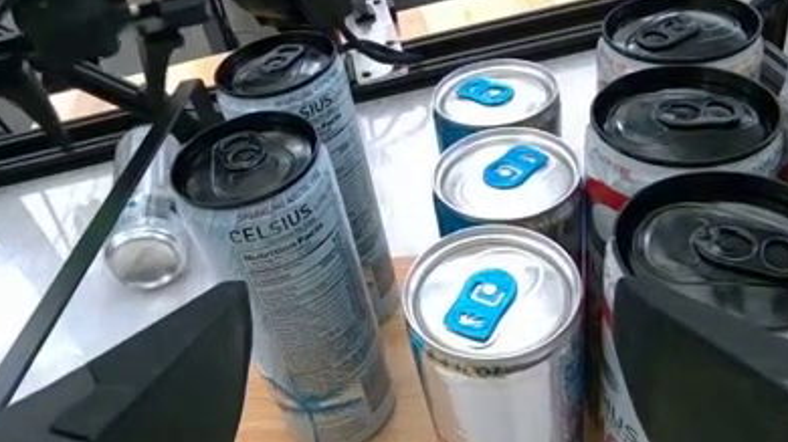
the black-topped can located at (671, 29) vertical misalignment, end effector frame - up: 32 mm
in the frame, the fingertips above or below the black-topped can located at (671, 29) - below
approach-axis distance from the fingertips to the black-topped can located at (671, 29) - 167 mm
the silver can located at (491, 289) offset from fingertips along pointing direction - 79 mm
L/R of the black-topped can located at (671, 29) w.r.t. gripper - right
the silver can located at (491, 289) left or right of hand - right
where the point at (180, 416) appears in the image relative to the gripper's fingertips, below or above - below
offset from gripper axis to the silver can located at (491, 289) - right: 23 mm, down: 35 mm
